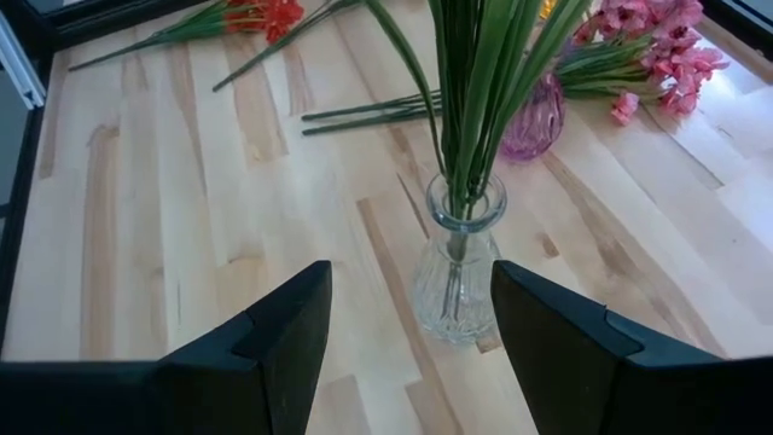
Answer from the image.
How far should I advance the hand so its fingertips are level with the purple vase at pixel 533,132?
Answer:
approximately 22.7cm
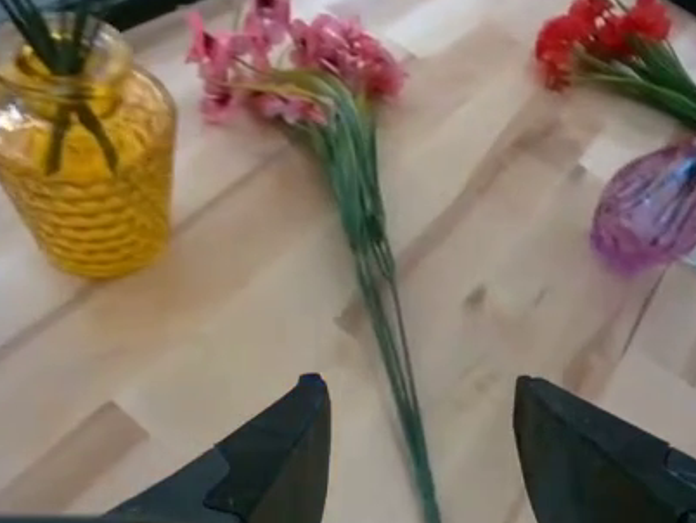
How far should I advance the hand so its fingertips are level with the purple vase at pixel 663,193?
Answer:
approximately 20.7cm
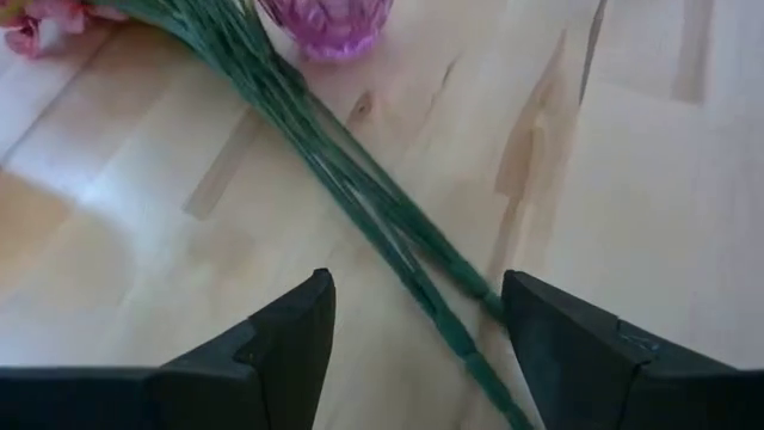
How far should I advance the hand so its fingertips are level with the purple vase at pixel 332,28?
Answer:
approximately 7.9cm
